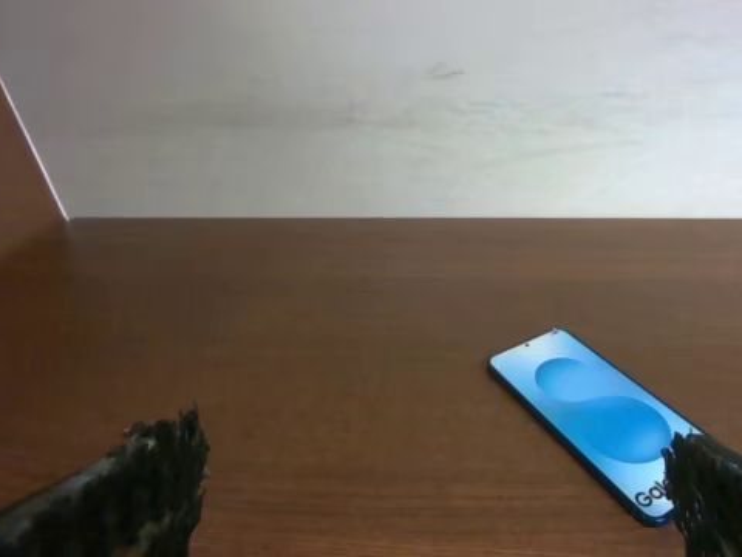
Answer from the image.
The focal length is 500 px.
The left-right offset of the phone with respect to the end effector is 0.109 meters to the right.
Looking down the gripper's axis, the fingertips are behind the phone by 0.176 meters.
